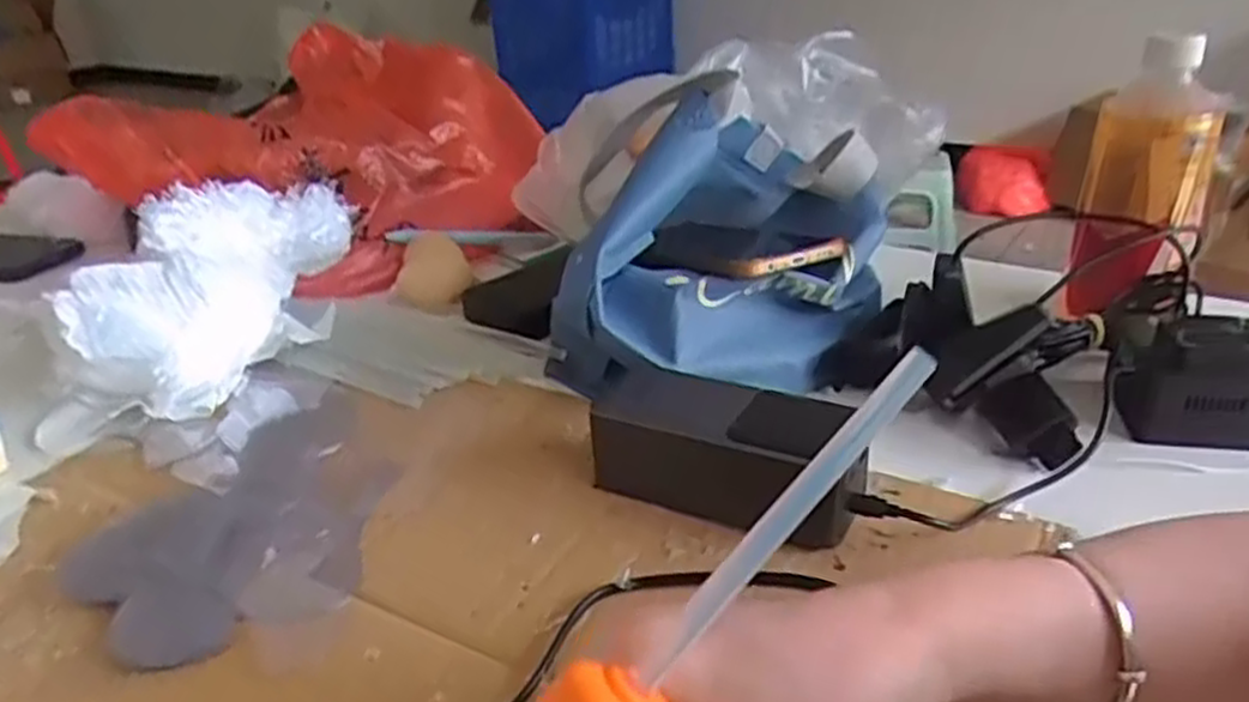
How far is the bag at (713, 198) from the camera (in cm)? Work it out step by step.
Opposite edges: (552, 303), (880, 303)
Real size ≈ 20.9 cm
Size in the image = 880 - 552 = 328 px
Focal length ≈ 890 px
Distance from the camera = focal length · real size / size in the image = 890 · 20.9 / 328 = 56.7 cm
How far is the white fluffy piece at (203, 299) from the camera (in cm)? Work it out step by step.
Opposite edges: (76, 377), (354, 210)
Real size ≈ 22.3 cm
Size in the image = √((354 - 76)² + (377 - 210)²) = 324 px
Distance from the camera = focal length · real size / size in the image = 890 · 22.3 / 324 = 61.3 cm
